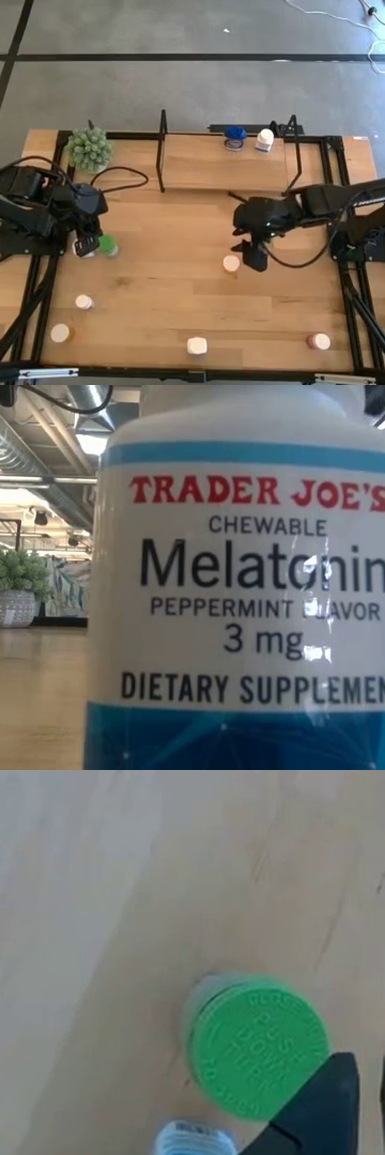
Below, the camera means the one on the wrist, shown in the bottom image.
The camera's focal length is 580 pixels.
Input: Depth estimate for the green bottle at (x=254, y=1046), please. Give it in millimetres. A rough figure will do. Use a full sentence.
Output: The green bottle at (x=254, y=1046) lies at roughly 186 mm from the camera.
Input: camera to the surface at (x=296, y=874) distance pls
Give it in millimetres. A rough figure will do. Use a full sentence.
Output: Measured from the camera, the surface at (x=296, y=874) is 280 mm away.
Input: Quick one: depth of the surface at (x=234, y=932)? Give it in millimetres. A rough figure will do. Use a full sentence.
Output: Measured from the camera, the surface at (x=234, y=932) is 278 mm away.
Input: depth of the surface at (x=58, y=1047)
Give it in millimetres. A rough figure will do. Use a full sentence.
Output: The surface at (x=58, y=1047) lies at roughly 271 mm from the camera.
